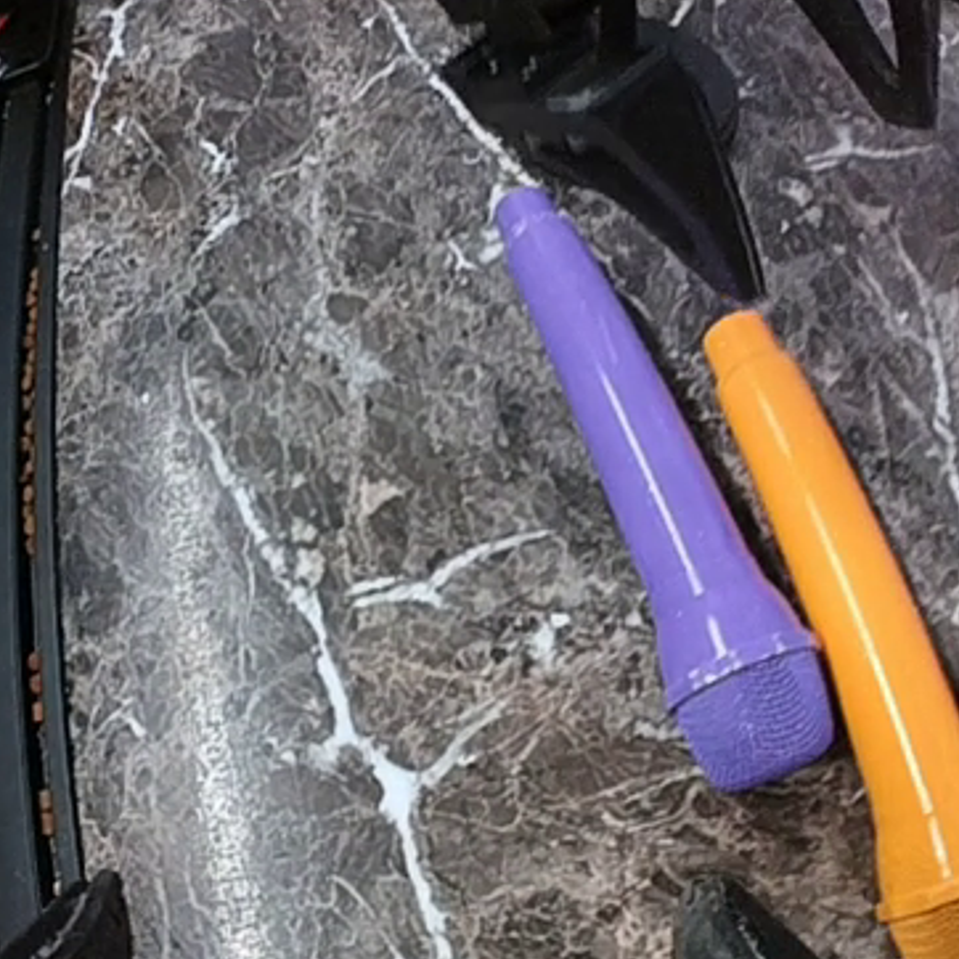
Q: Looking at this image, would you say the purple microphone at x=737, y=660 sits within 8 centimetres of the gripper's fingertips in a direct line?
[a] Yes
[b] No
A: b
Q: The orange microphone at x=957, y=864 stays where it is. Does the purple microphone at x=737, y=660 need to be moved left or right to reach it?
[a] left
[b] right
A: b
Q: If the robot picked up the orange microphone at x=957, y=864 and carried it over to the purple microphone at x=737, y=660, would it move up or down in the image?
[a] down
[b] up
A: b
